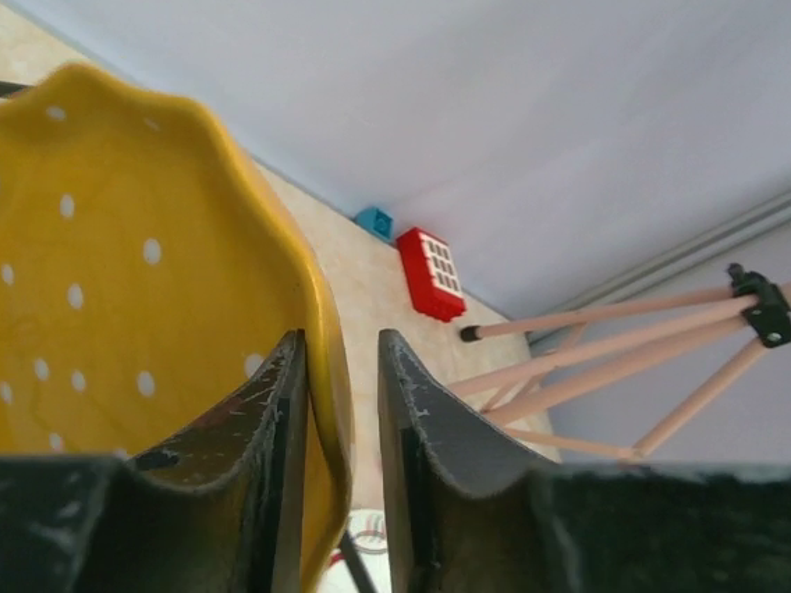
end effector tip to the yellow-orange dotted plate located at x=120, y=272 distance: 8.4 cm
